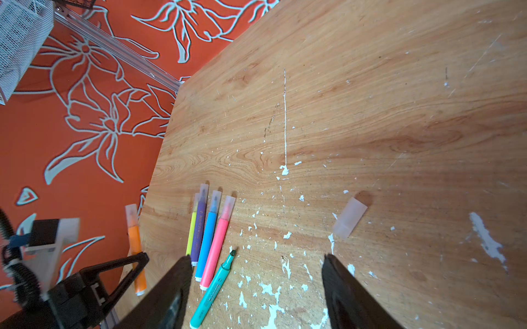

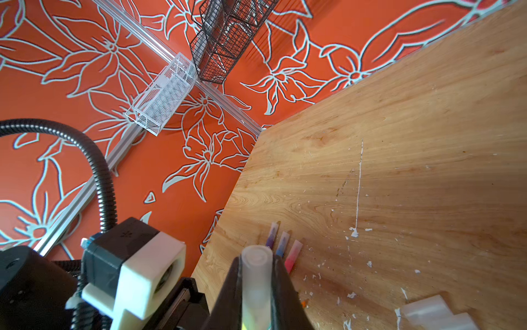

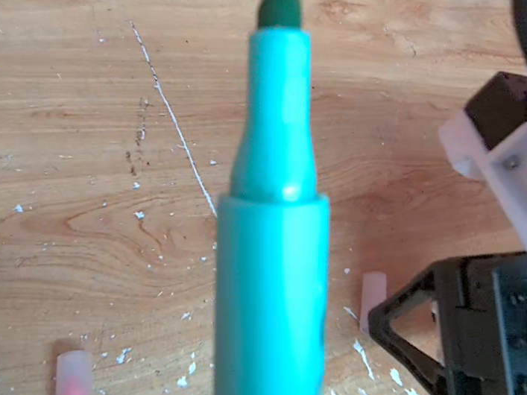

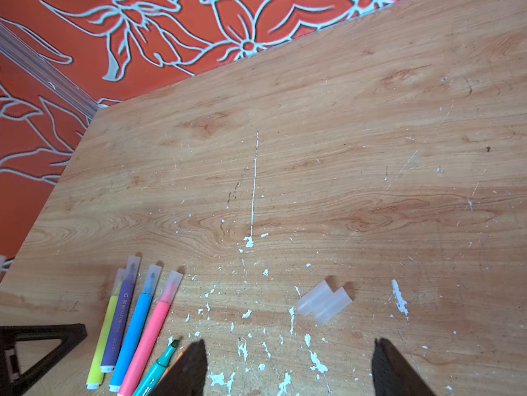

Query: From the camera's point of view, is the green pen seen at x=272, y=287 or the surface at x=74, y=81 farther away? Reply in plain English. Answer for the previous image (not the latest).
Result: The surface at x=74, y=81, I'd say.
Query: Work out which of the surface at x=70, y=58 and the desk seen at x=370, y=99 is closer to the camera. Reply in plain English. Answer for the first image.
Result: The desk seen at x=370, y=99 is closest.
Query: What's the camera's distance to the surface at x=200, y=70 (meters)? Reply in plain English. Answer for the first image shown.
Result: Approximately 0.630m.
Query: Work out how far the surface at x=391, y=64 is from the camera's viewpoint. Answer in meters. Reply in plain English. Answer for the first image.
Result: About 0.196m.
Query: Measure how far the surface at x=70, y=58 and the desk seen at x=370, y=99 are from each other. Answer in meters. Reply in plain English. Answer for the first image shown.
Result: My estimate is 0.806m.
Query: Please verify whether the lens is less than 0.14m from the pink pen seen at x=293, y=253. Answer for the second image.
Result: Nope
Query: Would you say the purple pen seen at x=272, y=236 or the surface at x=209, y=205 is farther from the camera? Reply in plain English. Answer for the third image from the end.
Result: The surface at x=209, y=205 is deeper.
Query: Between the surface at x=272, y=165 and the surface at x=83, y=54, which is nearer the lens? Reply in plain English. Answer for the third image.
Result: Pretty sure it's the surface at x=272, y=165.
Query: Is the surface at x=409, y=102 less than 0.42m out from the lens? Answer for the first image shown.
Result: Yep
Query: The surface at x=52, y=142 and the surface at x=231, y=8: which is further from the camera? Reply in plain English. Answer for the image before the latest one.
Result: The surface at x=231, y=8 is deeper.
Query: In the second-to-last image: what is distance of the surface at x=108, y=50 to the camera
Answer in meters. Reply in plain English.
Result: It's 0.339m away.
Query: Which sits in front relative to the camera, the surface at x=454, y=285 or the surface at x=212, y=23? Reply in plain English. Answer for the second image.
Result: That's the surface at x=454, y=285.
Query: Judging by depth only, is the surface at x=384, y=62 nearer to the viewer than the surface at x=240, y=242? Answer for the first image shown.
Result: Yep
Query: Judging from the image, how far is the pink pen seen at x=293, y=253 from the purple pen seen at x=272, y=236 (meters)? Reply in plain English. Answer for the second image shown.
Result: Looks like 0.083m.
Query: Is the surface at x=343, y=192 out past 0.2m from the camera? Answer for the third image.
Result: Yep
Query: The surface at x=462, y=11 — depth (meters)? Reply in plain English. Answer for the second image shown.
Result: Somewhere near 0.328m.
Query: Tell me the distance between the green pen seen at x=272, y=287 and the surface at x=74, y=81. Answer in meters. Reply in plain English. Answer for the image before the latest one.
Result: Approximately 0.291m.
